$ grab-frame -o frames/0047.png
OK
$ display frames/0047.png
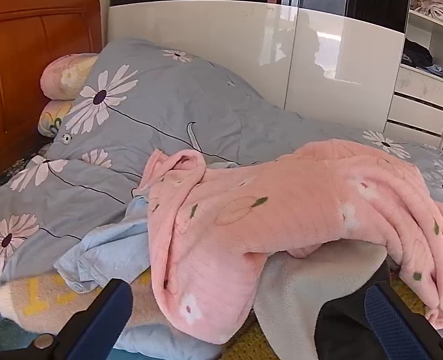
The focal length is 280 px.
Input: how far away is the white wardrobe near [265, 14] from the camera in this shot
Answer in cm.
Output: approx. 125.4 cm
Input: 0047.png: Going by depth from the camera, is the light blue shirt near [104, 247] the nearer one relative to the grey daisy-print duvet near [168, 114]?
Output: yes
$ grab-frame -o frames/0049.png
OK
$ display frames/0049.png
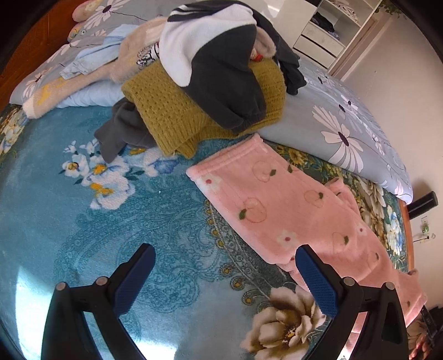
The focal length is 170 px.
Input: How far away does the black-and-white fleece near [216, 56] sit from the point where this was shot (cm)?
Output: approx. 20.1 cm
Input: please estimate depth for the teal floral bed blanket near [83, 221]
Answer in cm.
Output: approx. 18.8 cm
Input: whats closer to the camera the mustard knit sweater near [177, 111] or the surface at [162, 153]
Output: the mustard knit sweater near [177, 111]
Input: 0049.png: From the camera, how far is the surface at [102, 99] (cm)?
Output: approx. 24.7 cm
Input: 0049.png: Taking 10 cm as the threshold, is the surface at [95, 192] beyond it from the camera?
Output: yes
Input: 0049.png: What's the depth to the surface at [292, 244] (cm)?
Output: approx. 22.8 cm
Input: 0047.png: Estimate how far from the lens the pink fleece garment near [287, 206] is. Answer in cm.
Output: approx. 26.4 cm
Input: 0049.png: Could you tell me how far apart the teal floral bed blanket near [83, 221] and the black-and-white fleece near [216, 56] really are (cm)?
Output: approx. 32.6 cm
